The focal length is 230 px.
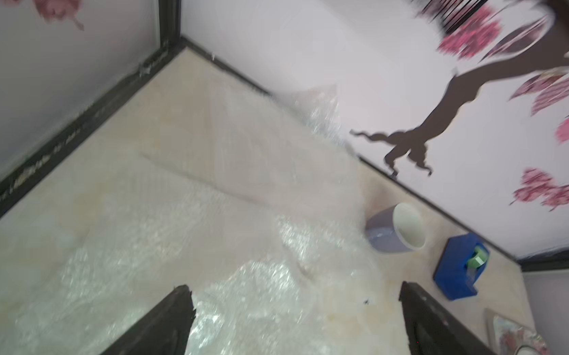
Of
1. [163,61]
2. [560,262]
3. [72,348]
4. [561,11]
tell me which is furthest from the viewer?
[560,262]

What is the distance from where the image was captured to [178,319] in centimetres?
8.8

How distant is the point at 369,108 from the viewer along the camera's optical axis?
0.52 metres

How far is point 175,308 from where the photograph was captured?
86 mm

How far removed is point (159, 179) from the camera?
0.37 meters

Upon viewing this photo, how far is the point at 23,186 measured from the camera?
30.3cm

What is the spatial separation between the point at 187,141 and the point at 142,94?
0.11m

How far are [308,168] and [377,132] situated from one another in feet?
0.67

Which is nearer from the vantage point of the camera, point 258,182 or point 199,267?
point 199,267

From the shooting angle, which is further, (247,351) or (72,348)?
(247,351)

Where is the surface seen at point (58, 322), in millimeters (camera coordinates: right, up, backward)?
(-252, -152, -268)

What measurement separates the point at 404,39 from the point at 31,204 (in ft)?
1.96

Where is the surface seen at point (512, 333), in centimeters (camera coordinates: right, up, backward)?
(55.5, -35.5, -53.9)

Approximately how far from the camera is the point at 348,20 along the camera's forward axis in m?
0.40

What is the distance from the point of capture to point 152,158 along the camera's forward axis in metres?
0.38

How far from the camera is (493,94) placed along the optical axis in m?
0.41

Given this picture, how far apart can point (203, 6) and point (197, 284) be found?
0.49 meters

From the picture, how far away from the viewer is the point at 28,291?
268 mm

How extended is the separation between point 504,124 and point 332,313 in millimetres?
489

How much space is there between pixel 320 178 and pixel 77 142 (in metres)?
0.41

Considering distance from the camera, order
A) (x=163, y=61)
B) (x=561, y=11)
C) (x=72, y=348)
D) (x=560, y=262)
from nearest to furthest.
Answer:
(x=72, y=348), (x=561, y=11), (x=163, y=61), (x=560, y=262)

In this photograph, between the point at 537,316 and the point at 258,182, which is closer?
the point at 258,182

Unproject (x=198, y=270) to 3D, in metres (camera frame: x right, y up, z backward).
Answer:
(-0.124, -0.127, -0.340)
